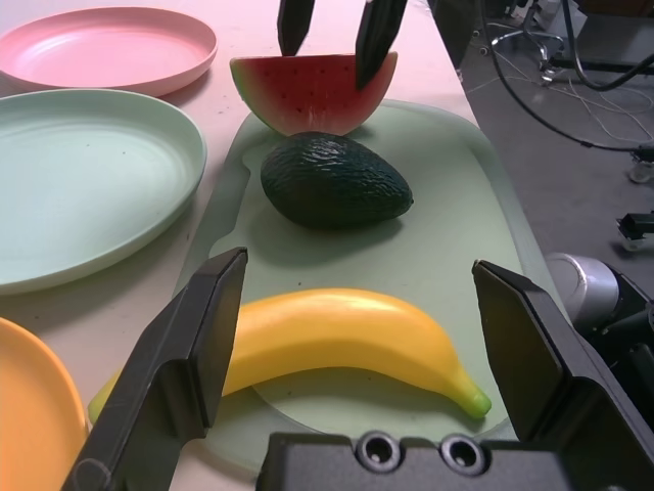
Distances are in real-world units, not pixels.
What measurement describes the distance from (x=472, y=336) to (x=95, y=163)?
0.267m

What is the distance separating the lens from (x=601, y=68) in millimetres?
2312

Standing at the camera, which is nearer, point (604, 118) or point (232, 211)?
point (232, 211)

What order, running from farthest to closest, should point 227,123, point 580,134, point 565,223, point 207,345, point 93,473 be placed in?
point 580,134, point 565,223, point 227,123, point 207,345, point 93,473

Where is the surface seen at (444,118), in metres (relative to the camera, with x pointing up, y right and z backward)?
(0.116, 0.105, -0.361)

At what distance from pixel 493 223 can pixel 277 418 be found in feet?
0.599

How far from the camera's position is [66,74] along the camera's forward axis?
0.366 metres

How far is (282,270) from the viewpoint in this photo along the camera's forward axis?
226 millimetres

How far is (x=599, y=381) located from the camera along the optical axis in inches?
2.96

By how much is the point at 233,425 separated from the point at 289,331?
45 mm

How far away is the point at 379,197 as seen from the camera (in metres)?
0.231

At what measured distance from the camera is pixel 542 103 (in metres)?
2.197

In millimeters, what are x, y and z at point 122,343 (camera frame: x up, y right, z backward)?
(-45, -97, -190)

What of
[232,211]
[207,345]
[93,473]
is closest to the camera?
[93,473]

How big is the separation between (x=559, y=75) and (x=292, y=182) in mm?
2820

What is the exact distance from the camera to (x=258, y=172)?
0.288 meters

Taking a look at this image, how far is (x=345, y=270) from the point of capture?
9.01 inches

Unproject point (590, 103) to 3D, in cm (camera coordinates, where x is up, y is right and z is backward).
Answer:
(79.2, 145.0, -219.8)

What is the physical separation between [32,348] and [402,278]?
17.5 cm

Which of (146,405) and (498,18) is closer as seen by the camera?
(146,405)

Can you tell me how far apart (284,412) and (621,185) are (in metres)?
2.015

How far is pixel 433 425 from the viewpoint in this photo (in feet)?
0.541
